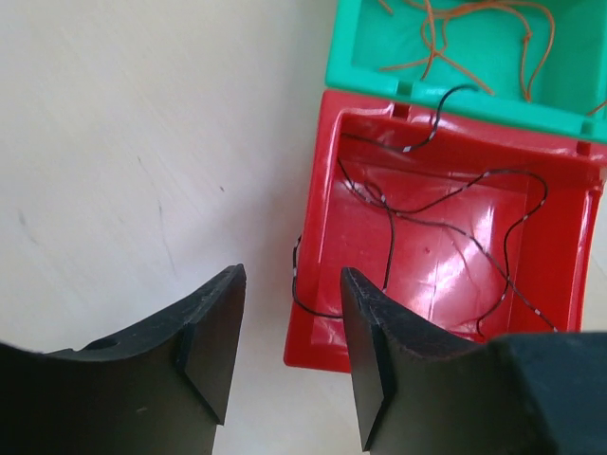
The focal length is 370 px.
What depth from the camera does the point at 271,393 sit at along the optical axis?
0.230m

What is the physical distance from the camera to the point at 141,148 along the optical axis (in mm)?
225

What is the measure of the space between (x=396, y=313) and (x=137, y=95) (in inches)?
8.25

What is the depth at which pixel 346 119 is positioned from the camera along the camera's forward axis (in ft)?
0.547

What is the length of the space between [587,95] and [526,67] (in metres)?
0.048

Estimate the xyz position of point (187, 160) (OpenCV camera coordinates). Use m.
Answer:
(-0.073, -0.044, 0.227)

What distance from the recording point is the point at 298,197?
0.234 metres

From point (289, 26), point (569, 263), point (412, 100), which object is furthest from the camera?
point (289, 26)

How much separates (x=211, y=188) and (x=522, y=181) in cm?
19.0

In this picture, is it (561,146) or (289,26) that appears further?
(289,26)

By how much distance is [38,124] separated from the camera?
0.219m

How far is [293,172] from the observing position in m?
0.234

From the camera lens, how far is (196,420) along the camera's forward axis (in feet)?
0.286

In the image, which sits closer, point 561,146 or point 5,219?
point 561,146

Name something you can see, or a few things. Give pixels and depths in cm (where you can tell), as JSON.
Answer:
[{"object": "thin black wire", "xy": [392, 240]}, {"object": "red bin", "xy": [327, 343]}, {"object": "green bin", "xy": [493, 106], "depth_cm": 16.6}]

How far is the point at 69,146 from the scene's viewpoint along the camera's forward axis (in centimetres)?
22.0

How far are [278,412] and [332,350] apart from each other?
0.285ft

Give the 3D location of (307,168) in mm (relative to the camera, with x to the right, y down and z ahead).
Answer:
(1, -41, 235)
